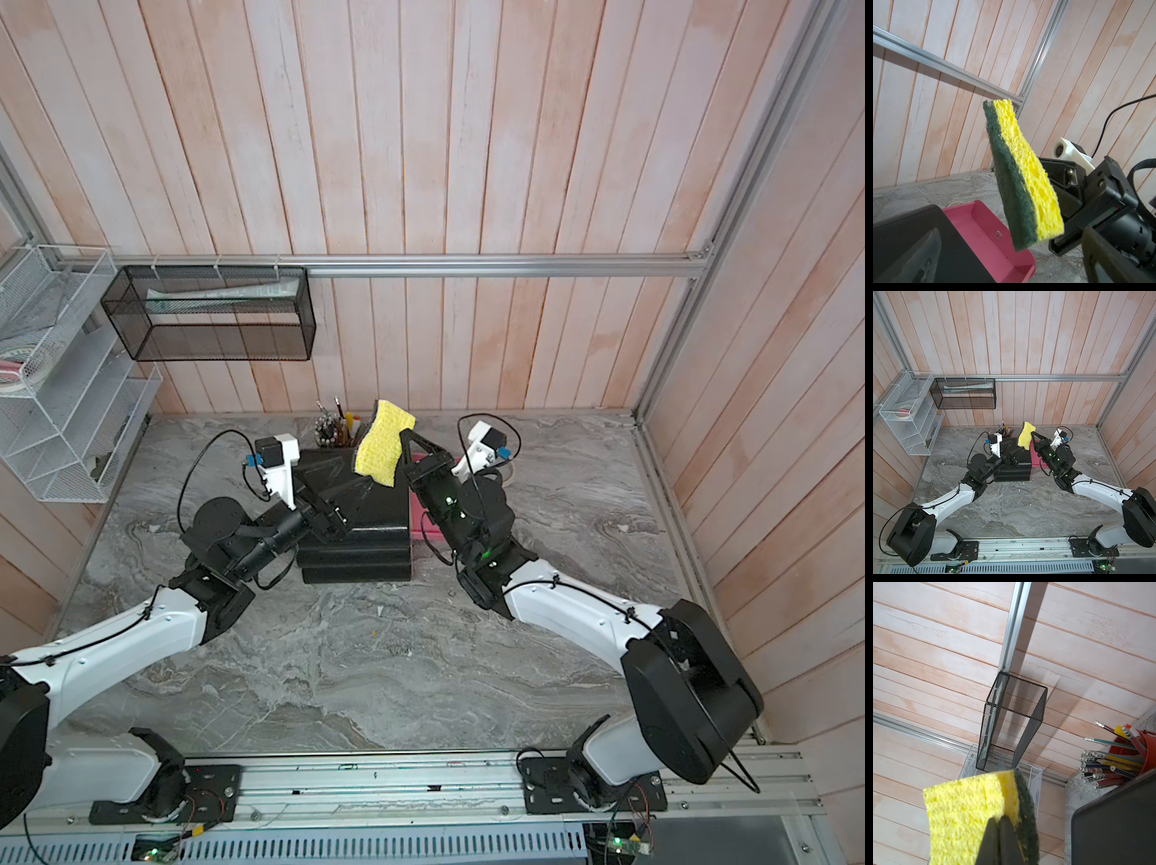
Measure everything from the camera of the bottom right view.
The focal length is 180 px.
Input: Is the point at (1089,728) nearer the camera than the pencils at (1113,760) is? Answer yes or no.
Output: No
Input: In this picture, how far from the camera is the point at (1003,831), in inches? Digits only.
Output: 3.1
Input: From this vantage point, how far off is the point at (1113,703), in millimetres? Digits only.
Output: 520
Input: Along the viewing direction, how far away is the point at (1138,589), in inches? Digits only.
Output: 13.6
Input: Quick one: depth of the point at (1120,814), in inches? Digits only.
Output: 8.2
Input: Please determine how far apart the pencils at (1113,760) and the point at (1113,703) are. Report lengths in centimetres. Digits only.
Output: 27.5
